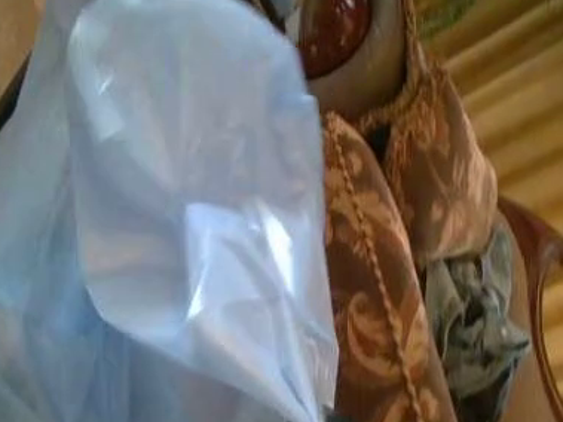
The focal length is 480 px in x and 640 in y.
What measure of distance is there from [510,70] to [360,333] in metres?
2.043

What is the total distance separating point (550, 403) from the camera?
1482 mm

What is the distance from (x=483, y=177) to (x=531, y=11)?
151.9cm

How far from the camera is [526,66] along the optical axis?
2435 mm

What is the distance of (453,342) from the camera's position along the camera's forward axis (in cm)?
124.9

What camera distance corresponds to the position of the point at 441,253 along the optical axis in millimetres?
1239

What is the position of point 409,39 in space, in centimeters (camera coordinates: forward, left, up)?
(108.7, -28.1, 28.0)

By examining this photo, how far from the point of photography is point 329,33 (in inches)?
44.31

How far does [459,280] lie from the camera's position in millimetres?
1374

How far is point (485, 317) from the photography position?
1.254 metres

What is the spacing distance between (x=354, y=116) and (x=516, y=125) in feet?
5.415

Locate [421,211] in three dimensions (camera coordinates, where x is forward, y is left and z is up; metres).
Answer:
(1.071, -0.309, -0.003)

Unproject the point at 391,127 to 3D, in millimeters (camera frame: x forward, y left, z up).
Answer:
(1063, -239, 134)

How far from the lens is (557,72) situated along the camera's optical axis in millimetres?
2350

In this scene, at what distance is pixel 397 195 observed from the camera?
1047 mm
